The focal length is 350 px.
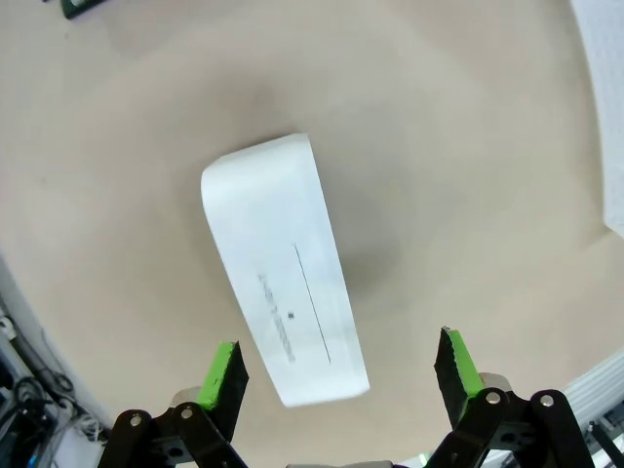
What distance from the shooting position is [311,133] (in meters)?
0.194

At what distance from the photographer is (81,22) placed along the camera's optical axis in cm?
15.3

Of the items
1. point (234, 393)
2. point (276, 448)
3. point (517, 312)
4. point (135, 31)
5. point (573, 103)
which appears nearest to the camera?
point (234, 393)

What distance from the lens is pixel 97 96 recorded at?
0.173 meters

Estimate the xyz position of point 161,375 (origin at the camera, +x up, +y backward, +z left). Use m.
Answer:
(-0.108, -0.248, 0.119)

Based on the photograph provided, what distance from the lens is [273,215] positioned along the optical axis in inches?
5.39

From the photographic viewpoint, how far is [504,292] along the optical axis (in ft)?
0.812

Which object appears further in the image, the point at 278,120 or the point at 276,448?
the point at 276,448

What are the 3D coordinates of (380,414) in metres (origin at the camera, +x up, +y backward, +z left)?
(-0.155, -0.283, -0.061)

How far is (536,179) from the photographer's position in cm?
21.6

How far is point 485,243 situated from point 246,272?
0.172 meters

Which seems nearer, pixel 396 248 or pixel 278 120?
pixel 278 120

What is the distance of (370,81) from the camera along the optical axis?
186mm

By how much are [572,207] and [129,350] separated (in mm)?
364

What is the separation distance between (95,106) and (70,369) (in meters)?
0.219

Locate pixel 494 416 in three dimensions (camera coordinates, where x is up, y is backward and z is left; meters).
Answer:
(-0.047, -0.077, -0.049)

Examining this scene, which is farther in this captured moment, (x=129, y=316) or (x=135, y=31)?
(x=129, y=316)

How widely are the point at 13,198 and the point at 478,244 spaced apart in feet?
1.096

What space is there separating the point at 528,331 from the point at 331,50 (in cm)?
27.6

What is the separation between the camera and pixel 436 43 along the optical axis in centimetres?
18.0

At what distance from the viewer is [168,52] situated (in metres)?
0.169

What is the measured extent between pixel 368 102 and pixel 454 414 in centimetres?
16.4

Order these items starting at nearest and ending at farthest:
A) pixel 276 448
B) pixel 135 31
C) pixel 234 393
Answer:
pixel 234 393 → pixel 135 31 → pixel 276 448
